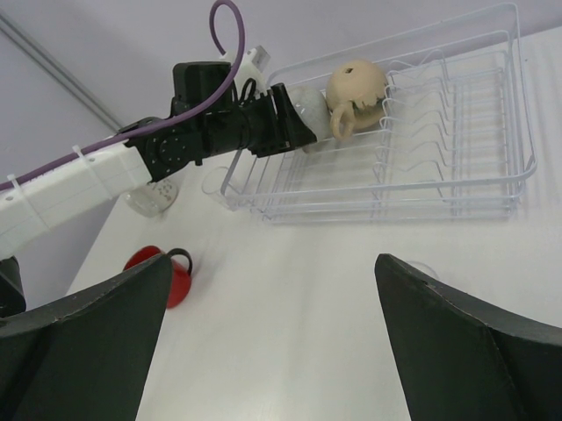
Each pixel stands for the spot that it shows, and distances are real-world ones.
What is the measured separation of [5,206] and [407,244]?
0.461 metres

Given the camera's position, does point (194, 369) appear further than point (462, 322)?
Yes

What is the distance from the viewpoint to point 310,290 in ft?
1.622

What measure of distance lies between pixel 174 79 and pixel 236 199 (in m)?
0.292

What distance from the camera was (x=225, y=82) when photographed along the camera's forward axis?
1.328 feet

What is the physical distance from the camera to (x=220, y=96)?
16.09 inches

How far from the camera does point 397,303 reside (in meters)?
0.123

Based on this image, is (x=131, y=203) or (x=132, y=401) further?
(x=131, y=203)

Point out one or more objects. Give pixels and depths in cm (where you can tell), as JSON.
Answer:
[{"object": "red mug", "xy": [180, 286], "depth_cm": 59.2}, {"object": "rack", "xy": [457, 175]}]

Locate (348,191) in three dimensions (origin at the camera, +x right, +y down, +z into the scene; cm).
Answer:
(10.9, -3.5, 56.1)

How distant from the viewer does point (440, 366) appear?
0.091m

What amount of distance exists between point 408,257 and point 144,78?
29.57 inches

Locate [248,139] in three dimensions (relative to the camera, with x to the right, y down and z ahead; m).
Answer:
(-0.045, -0.102, 0.471)

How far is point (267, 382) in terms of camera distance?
1.470ft

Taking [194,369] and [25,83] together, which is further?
[25,83]

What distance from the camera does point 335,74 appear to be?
569 mm

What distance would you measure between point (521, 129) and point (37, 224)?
23.85 inches

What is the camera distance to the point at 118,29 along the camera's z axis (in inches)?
29.21
